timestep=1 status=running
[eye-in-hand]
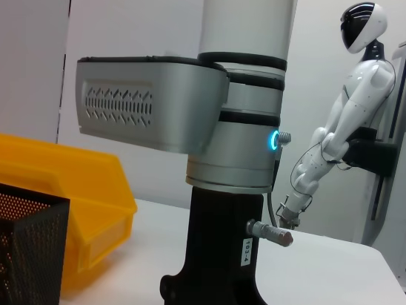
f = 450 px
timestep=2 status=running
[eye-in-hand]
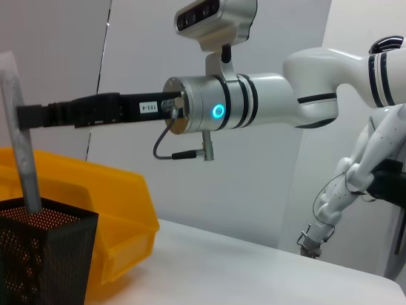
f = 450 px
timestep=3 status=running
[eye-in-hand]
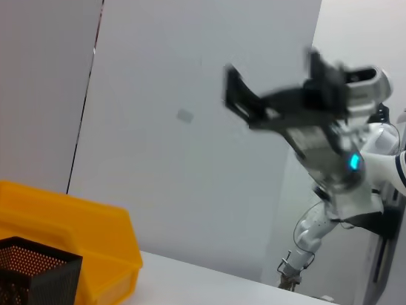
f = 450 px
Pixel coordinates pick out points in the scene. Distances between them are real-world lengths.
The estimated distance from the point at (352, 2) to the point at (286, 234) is 128.0 cm.
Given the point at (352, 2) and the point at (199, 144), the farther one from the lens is the point at (352, 2).
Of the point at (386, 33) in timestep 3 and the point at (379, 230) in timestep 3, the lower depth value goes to the point at (379, 230) in timestep 3.
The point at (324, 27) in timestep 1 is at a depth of 234.8 cm.
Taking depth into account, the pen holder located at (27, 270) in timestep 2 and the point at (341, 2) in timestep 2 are 234.6 cm apart.
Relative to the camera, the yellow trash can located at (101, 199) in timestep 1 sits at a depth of 54.8 cm.
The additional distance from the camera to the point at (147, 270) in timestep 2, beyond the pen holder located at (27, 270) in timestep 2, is 24.5 cm.
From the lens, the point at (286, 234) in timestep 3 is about 247.9 cm away.
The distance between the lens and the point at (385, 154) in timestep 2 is 177.5 cm.
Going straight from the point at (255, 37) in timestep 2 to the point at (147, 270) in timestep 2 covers 45.5 cm.
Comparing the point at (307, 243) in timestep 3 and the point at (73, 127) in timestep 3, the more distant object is the point at (307, 243) in timestep 3.
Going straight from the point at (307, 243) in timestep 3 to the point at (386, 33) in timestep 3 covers 123.8 cm.
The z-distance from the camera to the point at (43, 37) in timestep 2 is 85.8 cm.
